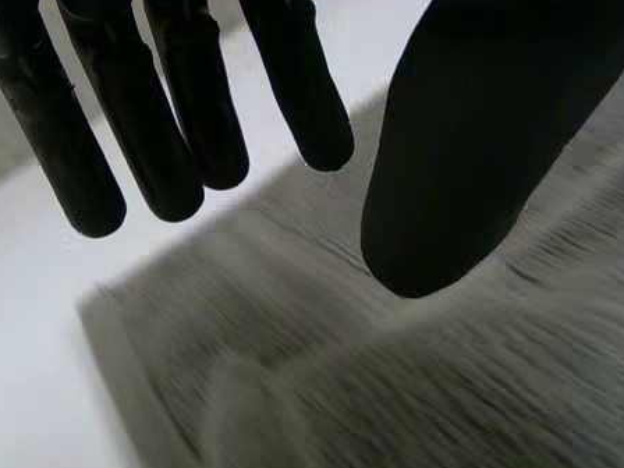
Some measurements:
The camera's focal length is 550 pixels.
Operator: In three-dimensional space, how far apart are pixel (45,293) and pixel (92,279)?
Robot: Straight-line distance, pixel (45,293) to pixel (92,279): 3.4 cm.
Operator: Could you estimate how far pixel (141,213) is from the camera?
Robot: From where the picture was taken, pixel (141,213) is about 33.1 cm away.
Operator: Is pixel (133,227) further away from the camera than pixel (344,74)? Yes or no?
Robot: No.
